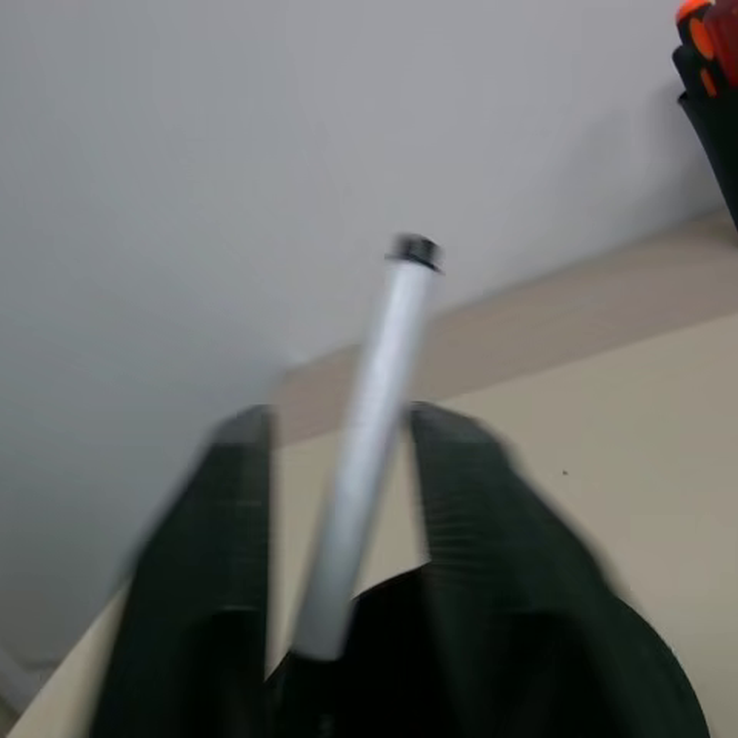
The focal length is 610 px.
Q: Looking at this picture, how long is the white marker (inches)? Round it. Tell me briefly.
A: I make the white marker about 3 inches.
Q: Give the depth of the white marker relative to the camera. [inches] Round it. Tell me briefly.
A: That's 4 inches.
